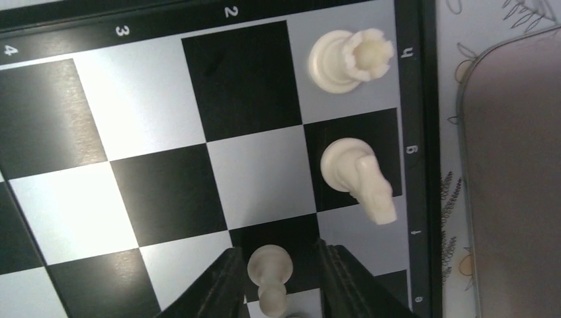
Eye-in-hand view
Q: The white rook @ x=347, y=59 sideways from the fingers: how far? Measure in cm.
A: It comes to 1.3 cm right.
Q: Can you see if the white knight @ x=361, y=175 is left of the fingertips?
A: no
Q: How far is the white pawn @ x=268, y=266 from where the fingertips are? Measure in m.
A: That's about 0.008 m.
